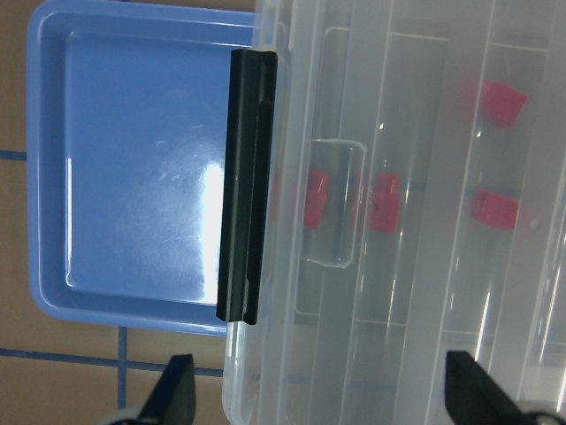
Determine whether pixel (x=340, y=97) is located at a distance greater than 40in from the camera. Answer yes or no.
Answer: No.
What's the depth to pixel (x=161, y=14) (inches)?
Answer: 15.4in.
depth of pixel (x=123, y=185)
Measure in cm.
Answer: 44.3cm.
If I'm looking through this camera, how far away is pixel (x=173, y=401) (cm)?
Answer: 12.0cm.
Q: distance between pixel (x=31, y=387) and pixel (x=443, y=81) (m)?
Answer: 0.582m.
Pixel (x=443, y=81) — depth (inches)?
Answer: 16.1in.
